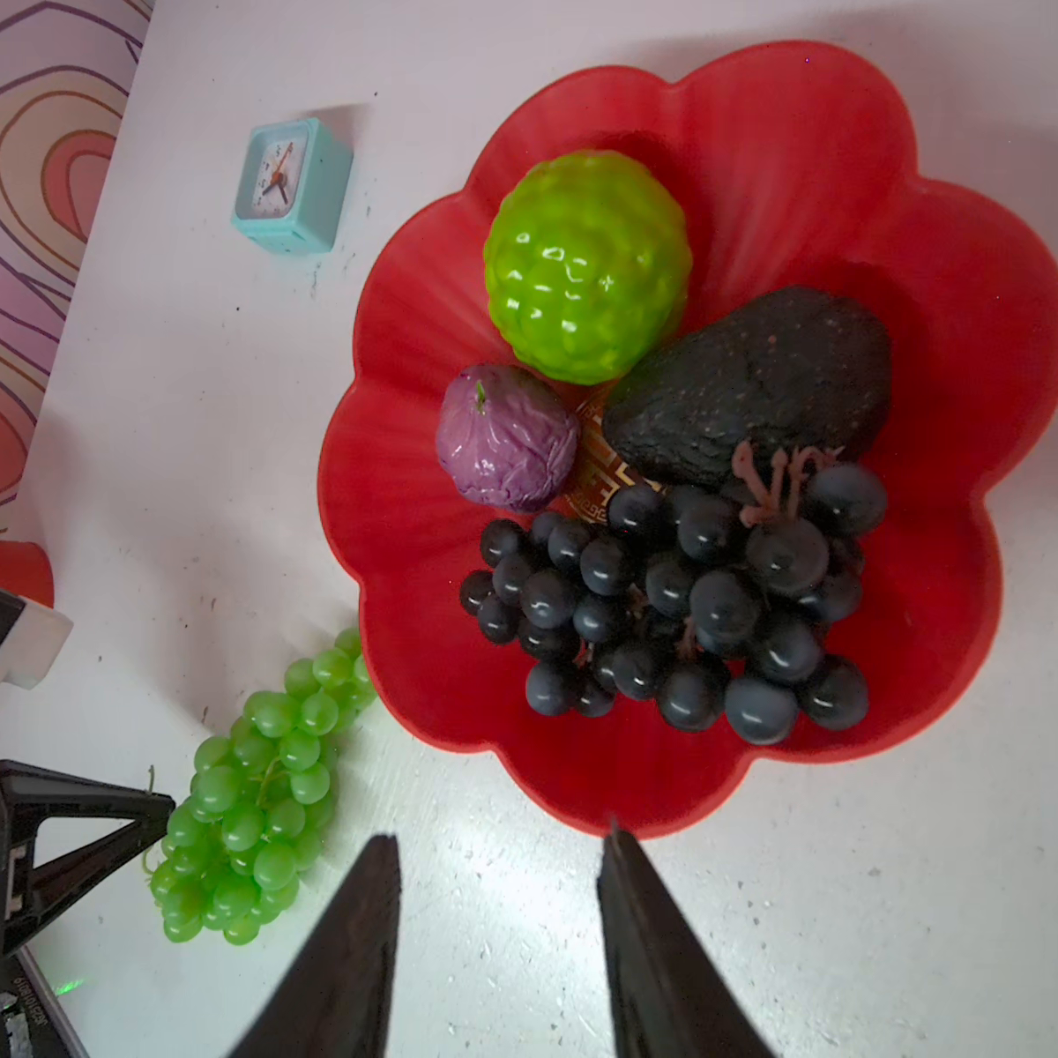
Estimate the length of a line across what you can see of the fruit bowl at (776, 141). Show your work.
Physical size ≈ 24.9 cm
Edges: (354, 337), (987, 517)
Size in the image = √((987 − 354)² + (517 − 337)²) = 658 px
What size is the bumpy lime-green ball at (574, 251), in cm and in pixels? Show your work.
Physical size ≈ 7.4 cm
Edges: (519, 183), (652, 347)
Size in the image = √((652 − 519)² + (347 − 183)²) = 211 px
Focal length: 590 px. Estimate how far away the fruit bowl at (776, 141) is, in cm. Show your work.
Depth = focal length × physical size ÷ size in the image = 590 × 24.9 ÷ 658 = 22.3 cm
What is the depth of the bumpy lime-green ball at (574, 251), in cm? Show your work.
Depth = focal length × physical size ÷ size in the image = 590 × 7.4 ÷ 211 = 20.7 cm
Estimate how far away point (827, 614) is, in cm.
16.2
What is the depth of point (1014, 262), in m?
0.160
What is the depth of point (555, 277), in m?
0.208
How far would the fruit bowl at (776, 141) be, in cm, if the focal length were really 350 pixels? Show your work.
Depth = focal length × physical size ÷ size in the image = 350 × 24.9 ÷ 658 = 13.2 cm
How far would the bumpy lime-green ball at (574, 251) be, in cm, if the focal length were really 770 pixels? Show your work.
Depth = focal length × physical size ÷ size in the image = 770 × 7.4 ÷ 211 = 27.0 cm
